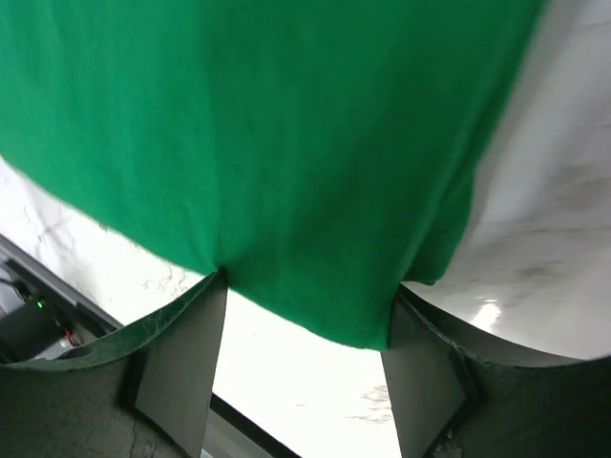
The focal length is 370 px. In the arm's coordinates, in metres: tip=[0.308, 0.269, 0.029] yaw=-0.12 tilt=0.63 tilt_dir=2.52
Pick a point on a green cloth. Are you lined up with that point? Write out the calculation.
Green cloth: at (293, 145)
Where the gripper would land, going straight down: (301, 278)
Error right in the image ≈ -0.005 m
Error up in the image ≈ 0.054 m
Image right, in the arm's axes = (cos(yaw), sin(yaw)) = (cos(-0.12), sin(-0.12)) = (0.993, -0.120)
Image up, in the arm's axes = (-sin(yaw), cos(yaw)) = (0.120, 0.993)
Move = error right · image right + error up · image up = -0.005 · (0.993, -0.120) + 0.054 · (0.120, 0.993) = (0.002, 0.054) m
Goal = tip + move = (0.308, 0.269) + (0.002, 0.054) = (0.310, 0.323) m
Distance to move = √(0.002² + 0.054²) = 0.054 m
Lined up (within 0.02 m)? 0.054 ≥ 0.02, so no
